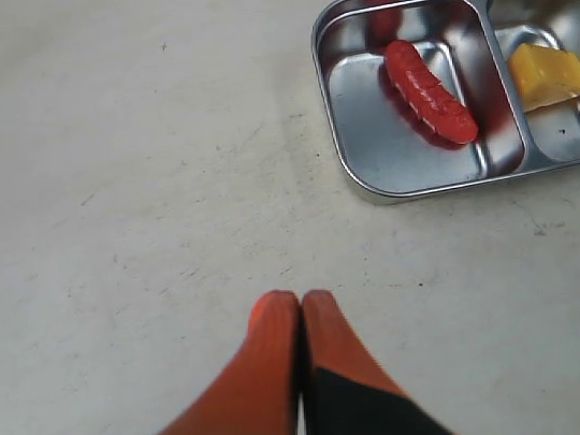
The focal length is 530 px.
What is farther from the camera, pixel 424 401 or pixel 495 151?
pixel 495 151

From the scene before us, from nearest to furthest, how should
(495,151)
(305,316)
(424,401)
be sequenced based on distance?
(305,316) → (424,401) → (495,151)

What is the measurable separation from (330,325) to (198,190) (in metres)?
0.305

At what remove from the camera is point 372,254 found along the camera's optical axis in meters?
0.382

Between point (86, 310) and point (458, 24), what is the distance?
341mm

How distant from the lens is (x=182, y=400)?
35.6 centimetres

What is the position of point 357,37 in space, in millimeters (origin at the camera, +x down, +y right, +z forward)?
(-139, 52, 401)

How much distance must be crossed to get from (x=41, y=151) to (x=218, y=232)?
147mm

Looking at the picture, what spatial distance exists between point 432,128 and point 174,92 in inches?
7.91

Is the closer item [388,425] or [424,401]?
[388,425]

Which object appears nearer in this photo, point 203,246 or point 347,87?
point 203,246

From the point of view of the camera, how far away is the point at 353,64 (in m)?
0.419

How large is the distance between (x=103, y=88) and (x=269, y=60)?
0.431ft

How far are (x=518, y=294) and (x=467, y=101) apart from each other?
0.150 meters

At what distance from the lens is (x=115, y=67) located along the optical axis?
416 millimetres

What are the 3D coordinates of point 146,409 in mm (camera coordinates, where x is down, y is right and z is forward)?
(125, -93, 354)

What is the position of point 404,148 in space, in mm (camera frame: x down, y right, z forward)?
(-53, 88, 403)

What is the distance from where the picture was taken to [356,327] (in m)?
0.369

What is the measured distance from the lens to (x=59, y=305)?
37.0cm

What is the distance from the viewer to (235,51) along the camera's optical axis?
16.62 inches

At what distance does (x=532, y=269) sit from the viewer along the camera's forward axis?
38.1 centimetres

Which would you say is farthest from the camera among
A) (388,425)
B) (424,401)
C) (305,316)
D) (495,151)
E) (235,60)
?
(235,60)

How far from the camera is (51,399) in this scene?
0.355 m
